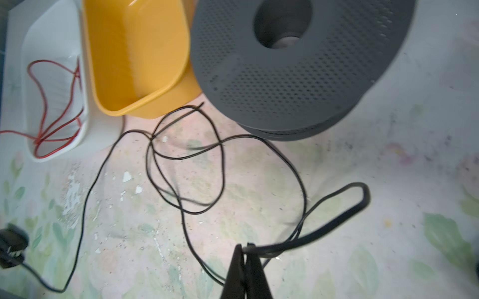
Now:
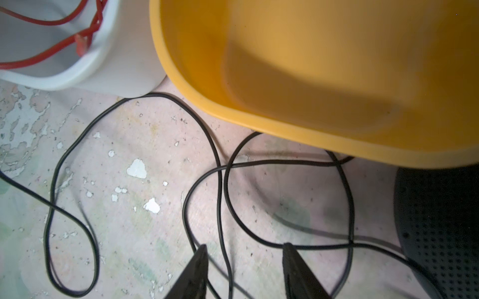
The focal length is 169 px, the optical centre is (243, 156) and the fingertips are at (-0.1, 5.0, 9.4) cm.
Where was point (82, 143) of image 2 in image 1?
[100, 183]
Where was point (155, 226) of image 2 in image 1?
[143, 199]
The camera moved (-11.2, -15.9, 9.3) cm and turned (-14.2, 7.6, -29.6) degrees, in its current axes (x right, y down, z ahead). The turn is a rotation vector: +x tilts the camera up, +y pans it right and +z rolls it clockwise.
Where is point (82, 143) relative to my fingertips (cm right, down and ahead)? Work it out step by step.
Same point in image 1: (100, 183)
Lens distortion: small
Corrected for the turn = (100, 183) rotated by (14.2, -7.6, 29.6) degrees = (66, 48)
Shift in y = 48 − 143 = -95 px
Pixels from centre = 48 − 156 = -108 px
Depth = (focal length × move down − pixels from centre × move ahead) / shift = (169 × (-15.9) − (-108) × 9.3) / (-95) = (-2687.1 − (-1004.4)) / (-95) = -1682.7 / (-95) = 17.7 cm
Right of the camera ≈ -17.0 cm
Down from the camera ≈ -1.3 cm
From the fingertips = (right, down, depth) − fingertips = (-17.0, -1.3, 17.7) − (-0.1, 5.0, 9.4) = (-16.9, -6.3, 8.3) cm
If I closed now, would that point be between the fingertips? no
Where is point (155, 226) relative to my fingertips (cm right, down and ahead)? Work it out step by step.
Same point in image 1: (143, 199)
Lens distortion: small
Corrected for the turn = (143, 199) rotated by (14.2, -7.6, 29.6) degrees = (112, 94)
Shift in y = 94 − 226 = -132 px
Pixels from centre = 94 − 156 = -62 px
Depth = (focal length × move down − pixels from centre × move ahead) / shift = (169 × (-15.9) − (-62) × 9.3) / (-132) = (-2687.1 − (-576.6)) / (-132) = -2110.5 / (-132) = 16.0 cm
Right of the camera ≈ -8.4 cm
Down from the camera ≈ 6.3 cm
From the fingertips = (right, down, depth) − fingertips = (-8.4, 6.3, 16.0) − (-0.1, 5.0, 9.4) = (-8.3, 1.3, 6.6) cm
If I closed now, would that point be between the fingertips? no
